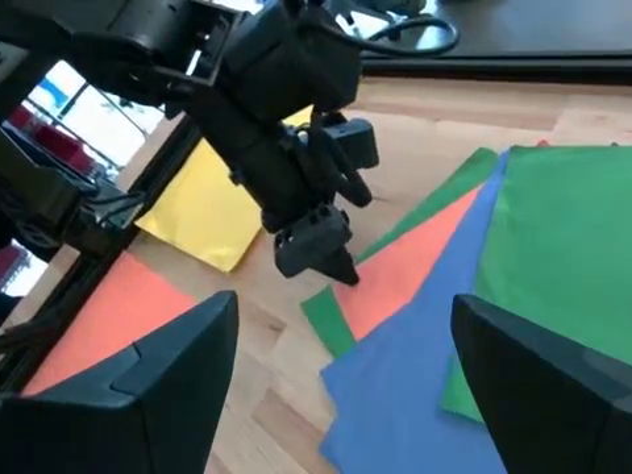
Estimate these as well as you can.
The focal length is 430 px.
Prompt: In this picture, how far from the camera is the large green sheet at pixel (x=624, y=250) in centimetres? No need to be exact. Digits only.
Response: 29

